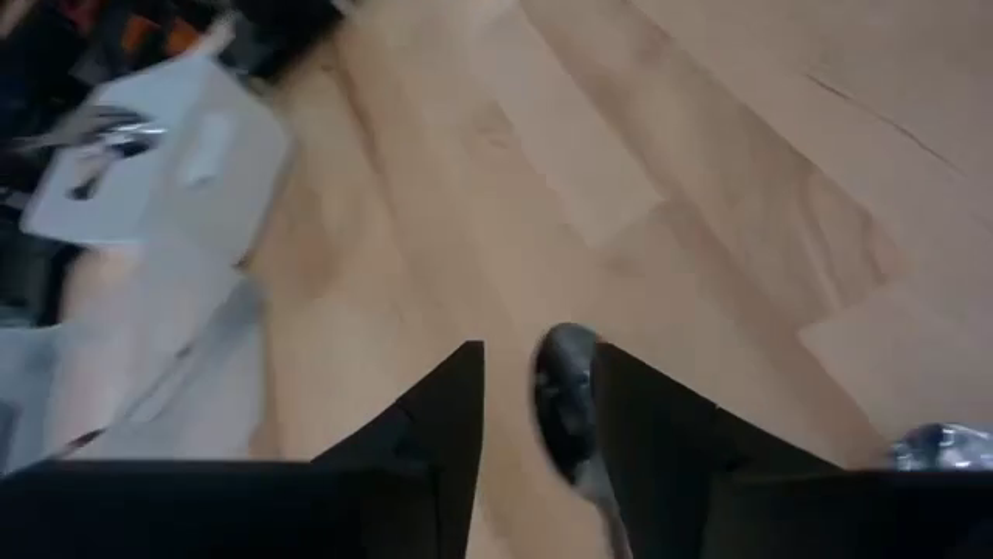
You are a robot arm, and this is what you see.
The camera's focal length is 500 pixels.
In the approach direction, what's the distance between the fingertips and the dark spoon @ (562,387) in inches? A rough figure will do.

3 inches.

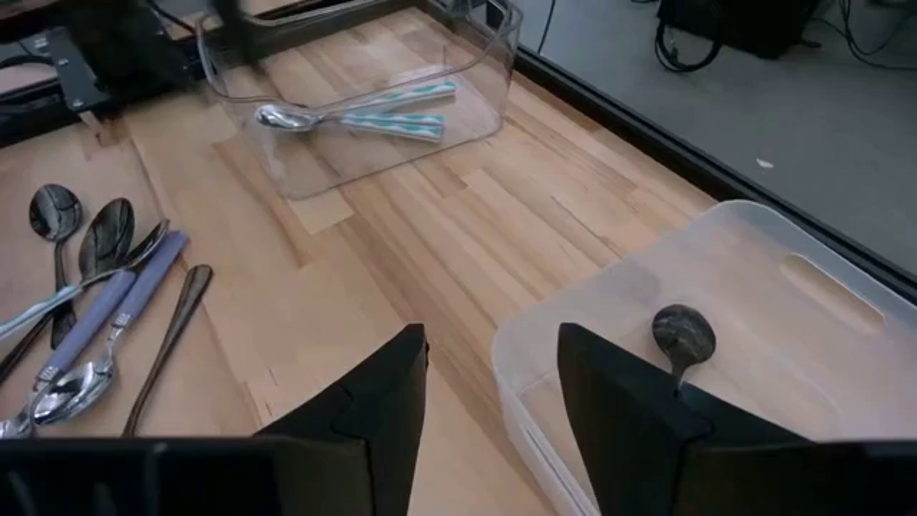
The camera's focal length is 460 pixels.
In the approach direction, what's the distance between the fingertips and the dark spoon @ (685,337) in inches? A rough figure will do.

7 inches.

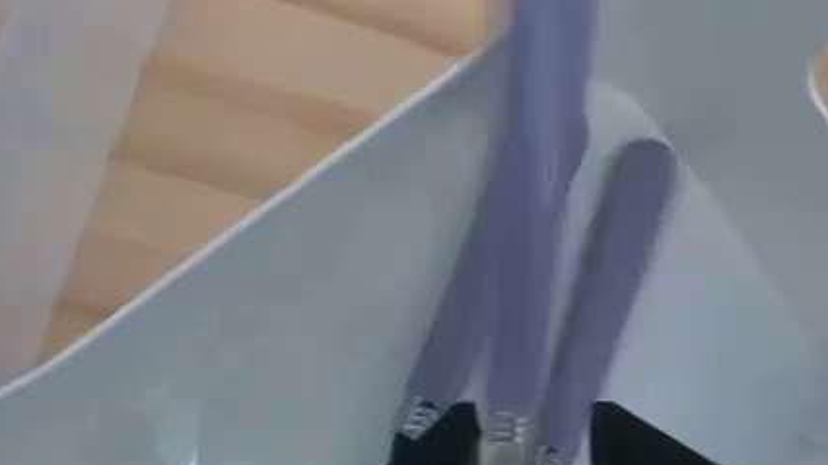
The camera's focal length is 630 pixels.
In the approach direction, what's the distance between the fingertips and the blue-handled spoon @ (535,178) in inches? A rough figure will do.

3 inches.

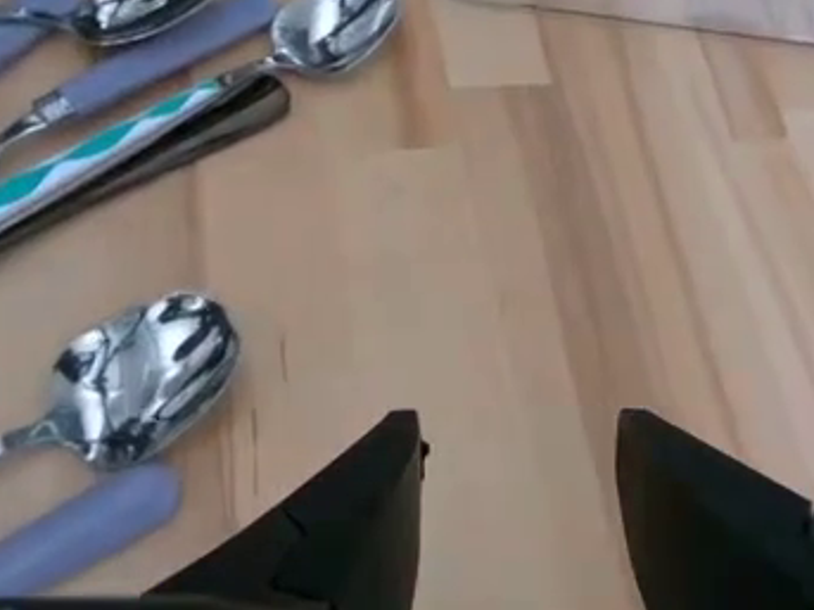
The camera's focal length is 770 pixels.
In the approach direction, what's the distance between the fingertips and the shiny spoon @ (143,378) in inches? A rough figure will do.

4 inches.

